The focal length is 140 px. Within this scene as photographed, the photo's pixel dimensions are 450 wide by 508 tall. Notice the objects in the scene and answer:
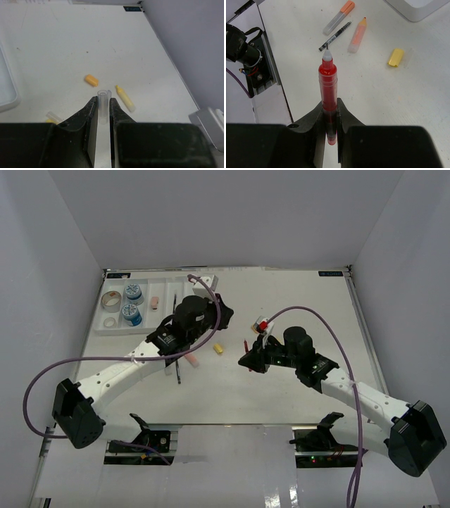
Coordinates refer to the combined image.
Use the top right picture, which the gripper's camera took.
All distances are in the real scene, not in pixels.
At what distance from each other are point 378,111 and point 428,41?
187 mm

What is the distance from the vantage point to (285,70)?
40.2cm

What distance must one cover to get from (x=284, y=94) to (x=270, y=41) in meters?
0.21

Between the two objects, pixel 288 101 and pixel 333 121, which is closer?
pixel 333 121

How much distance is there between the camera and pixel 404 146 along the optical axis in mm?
32

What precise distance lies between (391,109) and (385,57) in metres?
0.12

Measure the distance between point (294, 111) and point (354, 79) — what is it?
0.563 ft

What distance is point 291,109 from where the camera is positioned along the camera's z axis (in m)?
0.35

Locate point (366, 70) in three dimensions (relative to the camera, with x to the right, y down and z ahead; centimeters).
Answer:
(6.6, -3.5, 32.0)

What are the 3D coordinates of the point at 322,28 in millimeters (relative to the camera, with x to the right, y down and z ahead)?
(-48, -170, 406)

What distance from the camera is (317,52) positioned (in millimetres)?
384

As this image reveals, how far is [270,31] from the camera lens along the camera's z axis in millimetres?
485

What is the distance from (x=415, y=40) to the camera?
0.30m

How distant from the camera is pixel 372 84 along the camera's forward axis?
305 mm

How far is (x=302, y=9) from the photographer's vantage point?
0.46 m

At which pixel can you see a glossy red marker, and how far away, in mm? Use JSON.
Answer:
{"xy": [327, 75], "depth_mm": 68}

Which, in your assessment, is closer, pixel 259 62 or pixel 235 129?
pixel 235 129

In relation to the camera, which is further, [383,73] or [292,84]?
[292,84]
